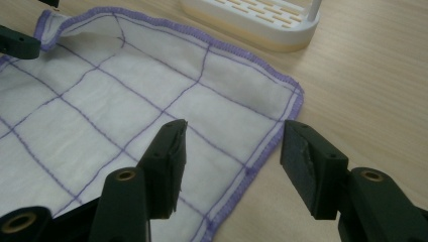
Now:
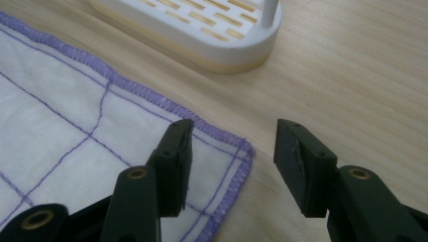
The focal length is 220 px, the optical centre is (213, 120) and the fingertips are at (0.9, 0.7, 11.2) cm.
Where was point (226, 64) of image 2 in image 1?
[284, 42]
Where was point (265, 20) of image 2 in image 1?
[310, 16]
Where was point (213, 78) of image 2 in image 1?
[273, 54]
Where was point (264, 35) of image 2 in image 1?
[310, 25]
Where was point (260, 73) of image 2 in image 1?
[305, 52]
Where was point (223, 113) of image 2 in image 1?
[284, 70]
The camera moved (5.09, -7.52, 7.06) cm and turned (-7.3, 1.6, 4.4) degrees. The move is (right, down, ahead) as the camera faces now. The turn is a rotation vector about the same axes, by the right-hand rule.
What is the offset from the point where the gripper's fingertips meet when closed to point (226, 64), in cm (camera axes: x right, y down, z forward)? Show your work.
Match in image 1: (284, 42)
Lens distortion: small
With the camera's turn undone = (284, 42) rotated by (7.3, -1.6, -4.4) degrees = (274, 4)
Shift in y = 4 - 64 = -60 px
Pixels from centre = 4 - 120 = -116 px
Depth = (focal length · move down - pixels from centre · move ahead) / shift = (220 · (-7.52) - (-116) · 7.06) / (-60) = (-1654.4 - (-818.96)) / (-60) = -835.44 / (-60) = 13.9 cm
Right of the camera = (x - centre x) · depth / focal length = (226 - 213) · 13.9 / 220 = 0.8 cm
Down from the camera = (y - centre y) · depth / focal length = (64 - 120) · 13.9 / 220 = -3.5 cm
Offset = (right, down, depth) - fingertips = (0.8, -3.5, 13.9) - (0.9, 0.7, 11.2) = (-0.1, -4.2, 2.7) cm
Is that point where the fingertips would close? no
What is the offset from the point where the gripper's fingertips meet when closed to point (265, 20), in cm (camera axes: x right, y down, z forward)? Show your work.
Match in image 1: (310, 16)
Lens distortion: small
With the camera's turn undone = (310, 16) rotated by (7.3, -1.6, -4.4) degrees = (300, -27)
Shift in y = -27 - 20 = -47 px
Pixels from centre = -27 - 120 = -147 px
Depth = (focal length · move down - pixels from centre · move ahead) / shift = (220 · (-7.52) - (-147) · 7.06) / (-47) = (-1654.4 - (-1037.82)) / (-47) = -616.58 / (-47) = 13.1 cm
Right of the camera = (x - centre x) · depth / focal length = (265 - 213) · 13.1 / 220 = 3.1 cm
Down from the camera = (y - centre y) · depth / focal length = (20 - 120) · 13.1 / 220 = -6.0 cm
Offset = (right, down, depth) - fingertips = (3.1, -6.0, 13.1) - (0.9, 0.7, 11.2) = (2.2, -6.7, 1.9) cm
Is that point where the fingertips would close? no
